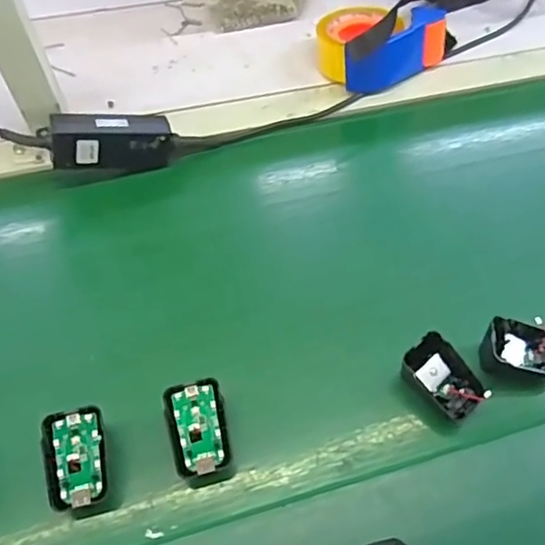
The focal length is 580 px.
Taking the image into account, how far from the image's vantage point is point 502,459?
0.470 metres

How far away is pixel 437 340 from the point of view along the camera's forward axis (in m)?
0.487

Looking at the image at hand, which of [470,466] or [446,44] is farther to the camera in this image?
[446,44]

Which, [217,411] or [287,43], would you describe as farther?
[287,43]

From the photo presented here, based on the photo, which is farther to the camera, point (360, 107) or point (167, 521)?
point (360, 107)

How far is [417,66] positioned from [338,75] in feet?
0.322

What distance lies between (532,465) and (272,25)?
2.037 feet

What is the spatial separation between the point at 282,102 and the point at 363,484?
44.8cm

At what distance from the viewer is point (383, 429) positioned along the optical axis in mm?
480

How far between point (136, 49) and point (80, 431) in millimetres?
515

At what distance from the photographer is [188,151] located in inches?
26.23

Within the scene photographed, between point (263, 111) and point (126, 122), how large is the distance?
0.549 feet

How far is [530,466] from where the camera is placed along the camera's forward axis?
1.530ft

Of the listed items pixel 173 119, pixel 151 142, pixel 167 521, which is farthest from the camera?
pixel 173 119

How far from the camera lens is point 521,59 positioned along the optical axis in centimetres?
73.8

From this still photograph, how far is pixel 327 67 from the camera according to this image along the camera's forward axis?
2.324 feet

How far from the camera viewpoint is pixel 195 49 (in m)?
0.765

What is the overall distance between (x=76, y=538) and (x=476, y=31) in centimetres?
73.2

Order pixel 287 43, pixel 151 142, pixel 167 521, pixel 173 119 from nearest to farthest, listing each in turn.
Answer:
pixel 167 521
pixel 151 142
pixel 173 119
pixel 287 43

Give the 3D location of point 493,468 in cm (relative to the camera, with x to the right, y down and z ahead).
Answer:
(18.1, 15.9, 46.7)

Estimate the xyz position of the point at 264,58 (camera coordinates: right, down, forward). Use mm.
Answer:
(-8, -276, 746)

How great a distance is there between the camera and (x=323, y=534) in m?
0.429

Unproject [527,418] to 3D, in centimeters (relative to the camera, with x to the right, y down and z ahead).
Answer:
(22.1, 12.5, 49.0)
